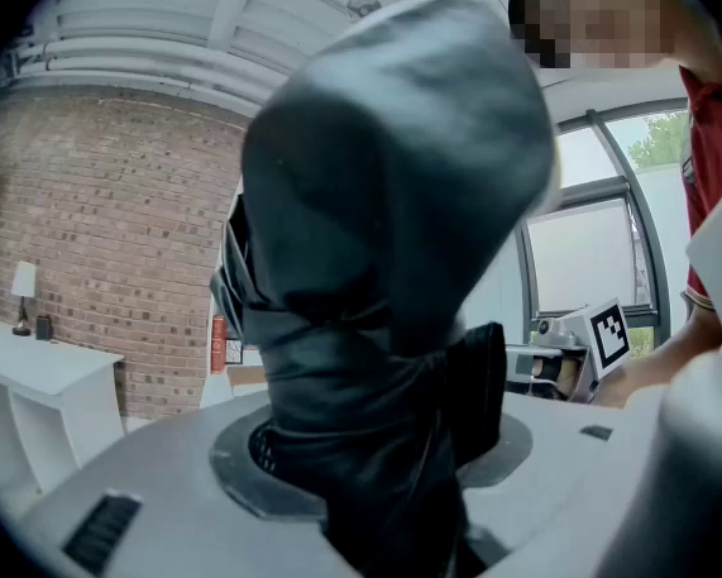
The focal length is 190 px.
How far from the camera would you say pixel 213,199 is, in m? about 1.01 metres
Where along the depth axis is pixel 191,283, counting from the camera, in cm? about 92 centimetres
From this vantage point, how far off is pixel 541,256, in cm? about 103 centimetres
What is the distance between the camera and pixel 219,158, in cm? about 102 centimetres
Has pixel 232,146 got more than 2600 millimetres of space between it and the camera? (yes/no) no
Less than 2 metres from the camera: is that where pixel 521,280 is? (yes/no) yes
